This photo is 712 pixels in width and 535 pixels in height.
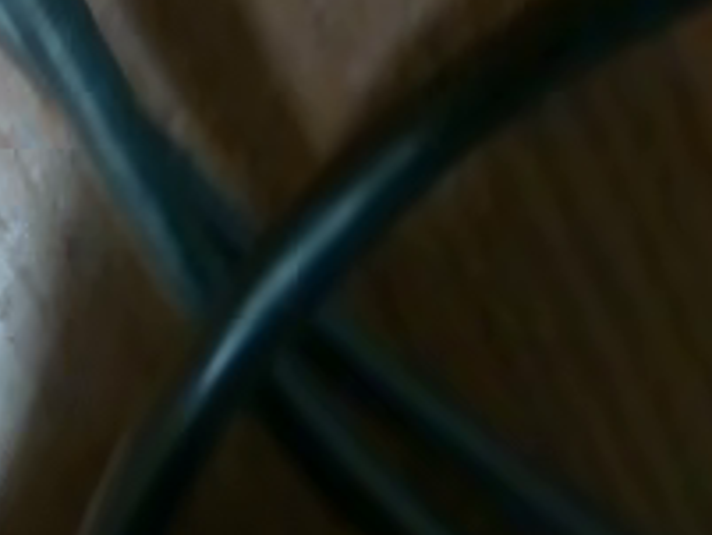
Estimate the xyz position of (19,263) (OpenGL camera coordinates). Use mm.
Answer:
(-27, 0, -88)

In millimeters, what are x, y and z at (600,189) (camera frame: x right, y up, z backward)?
(18, 6, -95)

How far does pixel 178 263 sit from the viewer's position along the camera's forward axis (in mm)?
87

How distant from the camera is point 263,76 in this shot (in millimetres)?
89

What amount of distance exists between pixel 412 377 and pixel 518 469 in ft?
0.038

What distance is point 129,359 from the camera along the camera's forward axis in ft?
0.300

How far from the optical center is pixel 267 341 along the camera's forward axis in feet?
0.283

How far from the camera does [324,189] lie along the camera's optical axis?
8.9cm

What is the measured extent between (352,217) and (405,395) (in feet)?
0.049

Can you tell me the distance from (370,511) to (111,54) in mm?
41

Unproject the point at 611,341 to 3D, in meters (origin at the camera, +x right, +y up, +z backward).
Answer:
(0.019, -0.006, -0.097)

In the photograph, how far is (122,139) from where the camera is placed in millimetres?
85

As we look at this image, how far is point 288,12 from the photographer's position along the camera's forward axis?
8.8 centimetres

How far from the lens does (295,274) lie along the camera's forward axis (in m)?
0.087

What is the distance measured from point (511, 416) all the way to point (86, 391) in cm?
3.4

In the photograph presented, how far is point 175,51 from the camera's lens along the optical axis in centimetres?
8.7

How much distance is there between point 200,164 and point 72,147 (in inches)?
0.39
